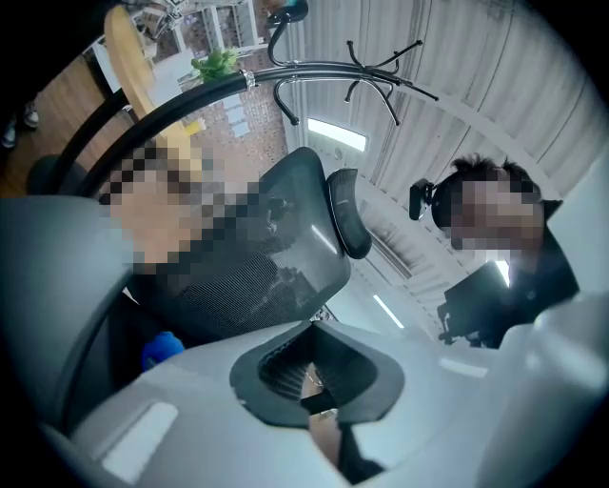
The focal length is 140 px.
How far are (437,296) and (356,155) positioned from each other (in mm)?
3044

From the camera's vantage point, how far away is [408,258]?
242.6cm

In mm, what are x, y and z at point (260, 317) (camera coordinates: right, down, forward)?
(-126, 189, 344)

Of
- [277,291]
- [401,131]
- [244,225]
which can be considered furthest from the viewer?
[401,131]

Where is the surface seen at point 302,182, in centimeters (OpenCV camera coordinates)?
(-1.4, -15.4, 33.0)

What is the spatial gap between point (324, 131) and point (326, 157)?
879 mm

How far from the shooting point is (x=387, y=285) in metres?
3.047

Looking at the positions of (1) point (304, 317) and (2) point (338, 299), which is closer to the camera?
(1) point (304, 317)

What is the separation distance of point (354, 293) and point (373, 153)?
350.8 cm

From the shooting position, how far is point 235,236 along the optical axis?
0.257 m

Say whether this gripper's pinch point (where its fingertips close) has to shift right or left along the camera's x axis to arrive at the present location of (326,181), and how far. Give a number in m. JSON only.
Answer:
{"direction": "right", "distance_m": 0.044}

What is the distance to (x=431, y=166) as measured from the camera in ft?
4.161

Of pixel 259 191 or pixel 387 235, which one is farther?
pixel 387 235

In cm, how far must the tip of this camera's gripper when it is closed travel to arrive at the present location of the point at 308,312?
39.2

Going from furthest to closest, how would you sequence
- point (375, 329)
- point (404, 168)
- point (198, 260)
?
point (375, 329) → point (404, 168) → point (198, 260)

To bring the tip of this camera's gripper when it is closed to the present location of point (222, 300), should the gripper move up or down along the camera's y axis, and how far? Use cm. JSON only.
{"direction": "down", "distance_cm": 6.1}

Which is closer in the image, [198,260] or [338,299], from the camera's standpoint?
[198,260]

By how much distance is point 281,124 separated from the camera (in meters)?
2.255

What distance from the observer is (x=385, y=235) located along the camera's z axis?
2.659m

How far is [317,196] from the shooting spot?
14.85 inches

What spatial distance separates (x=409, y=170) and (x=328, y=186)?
193.7 centimetres

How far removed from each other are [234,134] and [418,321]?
5.255m

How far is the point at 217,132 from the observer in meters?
1.734

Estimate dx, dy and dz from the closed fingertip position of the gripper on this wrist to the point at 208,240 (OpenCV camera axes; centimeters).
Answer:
(-18.2, -6.3, 11.3)

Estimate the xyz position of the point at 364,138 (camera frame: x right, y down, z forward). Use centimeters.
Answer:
(62.7, -118.8, 130.7)

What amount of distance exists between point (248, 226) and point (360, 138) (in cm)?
175.3

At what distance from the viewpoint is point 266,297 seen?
344 millimetres
